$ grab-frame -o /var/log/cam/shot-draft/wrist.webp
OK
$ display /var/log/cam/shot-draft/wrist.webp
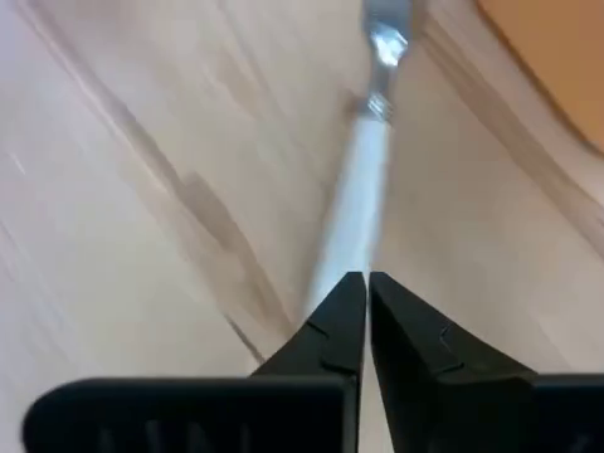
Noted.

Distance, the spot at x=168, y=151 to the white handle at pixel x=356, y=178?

6.9 centimetres

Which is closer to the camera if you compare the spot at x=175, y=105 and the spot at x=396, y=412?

the spot at x=396, y=412

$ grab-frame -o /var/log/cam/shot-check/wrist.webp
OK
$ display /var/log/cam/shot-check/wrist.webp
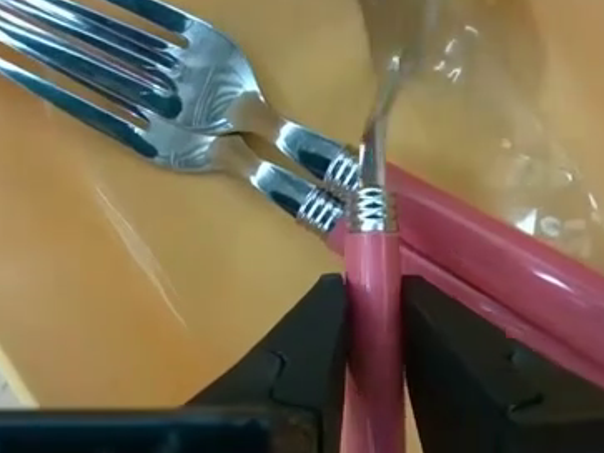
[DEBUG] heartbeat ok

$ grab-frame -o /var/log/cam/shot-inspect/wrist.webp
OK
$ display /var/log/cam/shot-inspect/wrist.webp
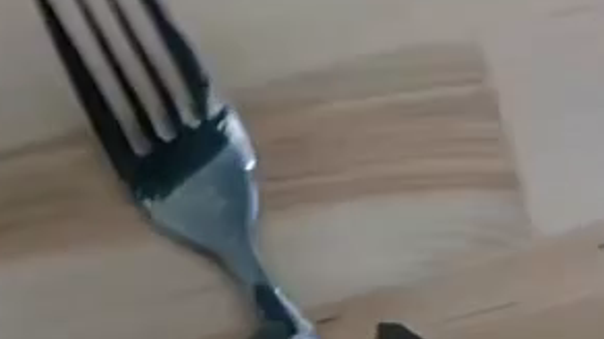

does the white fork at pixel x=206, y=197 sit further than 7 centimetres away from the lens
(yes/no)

yes

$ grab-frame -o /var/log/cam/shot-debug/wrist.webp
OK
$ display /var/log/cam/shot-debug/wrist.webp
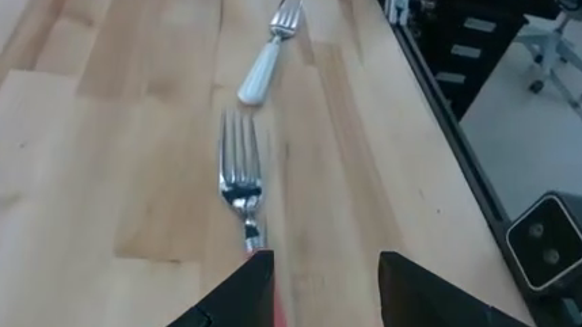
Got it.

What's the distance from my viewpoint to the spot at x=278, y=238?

24.1 centimetres

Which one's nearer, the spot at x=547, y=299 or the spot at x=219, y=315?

the spot at x=219, y=315

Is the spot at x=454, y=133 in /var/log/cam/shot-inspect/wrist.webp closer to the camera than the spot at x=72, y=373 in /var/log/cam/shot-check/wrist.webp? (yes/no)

no

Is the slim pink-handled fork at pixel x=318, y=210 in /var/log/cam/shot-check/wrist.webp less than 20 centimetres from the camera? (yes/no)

yes

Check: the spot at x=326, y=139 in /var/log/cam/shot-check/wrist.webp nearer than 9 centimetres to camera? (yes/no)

no

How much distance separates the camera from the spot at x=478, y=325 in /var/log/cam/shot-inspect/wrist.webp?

13.0 centimetres

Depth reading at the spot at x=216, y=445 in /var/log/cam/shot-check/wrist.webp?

3.6 centimetres

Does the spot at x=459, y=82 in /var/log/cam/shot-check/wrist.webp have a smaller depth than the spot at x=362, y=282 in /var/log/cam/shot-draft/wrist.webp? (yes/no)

no

